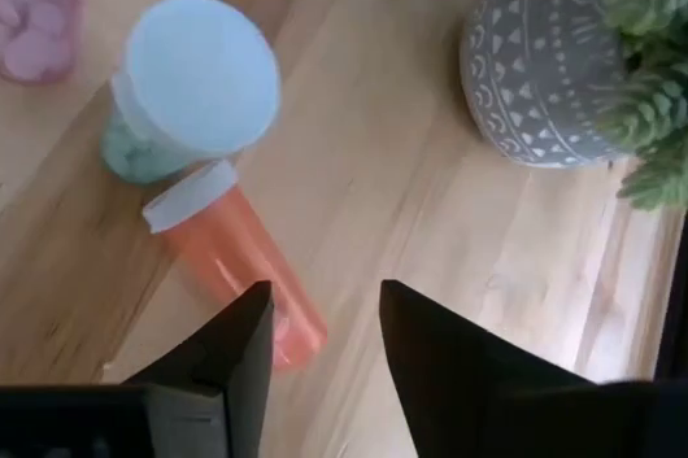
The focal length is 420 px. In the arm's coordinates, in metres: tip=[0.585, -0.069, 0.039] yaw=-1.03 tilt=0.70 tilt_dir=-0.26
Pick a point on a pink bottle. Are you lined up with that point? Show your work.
Pink bottle: pixel (236, 266)
Spot straight below the gripper: (269, 290)
Offset right in the image ~ -0.015 m
Offset up in the image ~ 0.008 m
Image right, in the arm's axes = (cos(yaw), sin(yaw)) = (cos(-1.03), sin(-1.03)) = (0.515, -0.857)
Image up, in the arm's axes = (-sin(yaw), cos(yaw)) = (0.857, 0.515)
Move = offset right * image right + offset up * image up = -0.015 * (0.515, -0.857) + 0.008 * (0.857, 0.515) = (-0.001, 0.017) m
Goal = tip + move = (0.585, -0.069) + (-0.001, 0.017) = (0.584, -0.052) m
Distance to move = sqrt((-0.001)**2 + 0.017**2) = 0.017 m
Lined up (within 0.02 m)? 0.017 < 0.02, so yes
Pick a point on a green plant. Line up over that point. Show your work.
Green plant: pixel (663, 101)
Spot straight below the gripper: (269, 290)
Offset right in the image ~ 0.076 m
Offset up in the image ~ 0.052 m
Image right, in the arm's axes = (cos(yaw), sin(yaw)) = (cos(-1.03), sin(-1.03)) = (0.515, -0.857)
Image up, in the arm's axes = (-sin(yaw), cos(yaw)) = (0.857, 0.515)
Move = offset right * image right + offset up * image up = 0.076 * (0.515, -0.857) + 0.052 * (0.857, 0.515) = (0.084, -0.038) m
Goal = tip + move = (0.585, -0.069) + (0.084, -0.038) = (0.669, -0.107) m
Distance to move = sqrt(0.084**2 + (-0.038)**2) = 0.092 m
Lined up before moving (within 0.02 m)? 0.092 >= 0.02, so no
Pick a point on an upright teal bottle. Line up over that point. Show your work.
Upright teal bottle: pixel (197, 79)
Spot straight below the gripper: (269, 290)
Offset right in the image ~ -0.046 m
Offset up in the image ~ 0.037 m
Image right, in the arm's axes = (cos(yaw), sin(yaw)) = (cos(-1.03), sin(-1.03)) = (0.515, -0.857)
Image up, in the arm's axes = (-sin(yaw), cos(yaw)) = (0.857, 0.515)
Move = offset right * image right + offset up * image up = -0.046 * (0.515, -0.857) + 0.037 * (0.857, 0.515) = (0.008, 0.058) m
Goal = tip + move = (0.585, -0.069) + (0.008, 0.058) = (0.593, -0.011) m
Distance to move = sqrt(0.008**2 + 0.058**2) = 0.059 m
Lined up before moving (within 0.02 m)? 0.059 >= 0.02, so no
